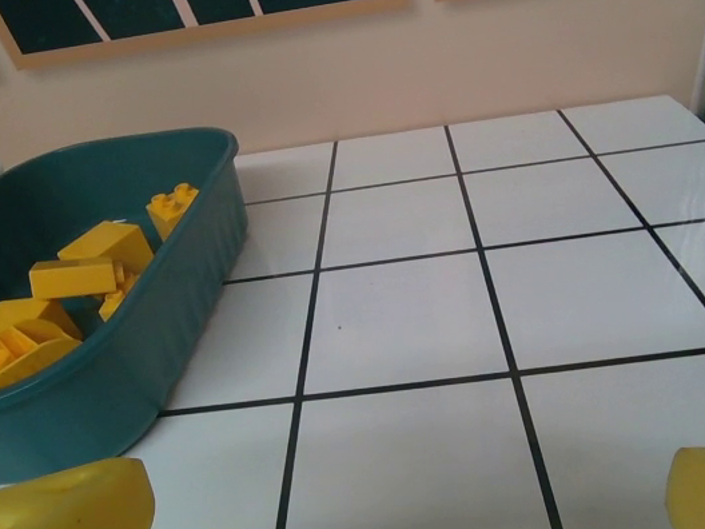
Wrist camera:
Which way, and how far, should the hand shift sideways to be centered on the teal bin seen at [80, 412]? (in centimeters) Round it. Compared with the fingertips, the teal bin seen at [80, 412] sits off to the side by 12 centimeters left.
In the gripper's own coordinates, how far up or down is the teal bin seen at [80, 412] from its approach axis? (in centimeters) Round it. For the arm to point straight at the teal bin seen at [80, 412], its up/down shift in the gripper's frame is 6 centimeters down.
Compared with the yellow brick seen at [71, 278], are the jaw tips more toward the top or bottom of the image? The jaw tips are closer to the bottom edge than the yellow brick seen at [71, 278].
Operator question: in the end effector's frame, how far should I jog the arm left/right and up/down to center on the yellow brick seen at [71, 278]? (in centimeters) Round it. The alignment correction needed for the yellow brick seen at [71, 278] in gripper coordinates is 17 centimeters left and 5 centimeters down.
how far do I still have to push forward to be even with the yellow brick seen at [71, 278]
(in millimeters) In the gripper's forward direction, the gap from the tips to the yellow brick seen at [71, 278] measures 182 millimeters.
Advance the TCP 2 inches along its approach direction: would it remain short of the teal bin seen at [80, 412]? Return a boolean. true
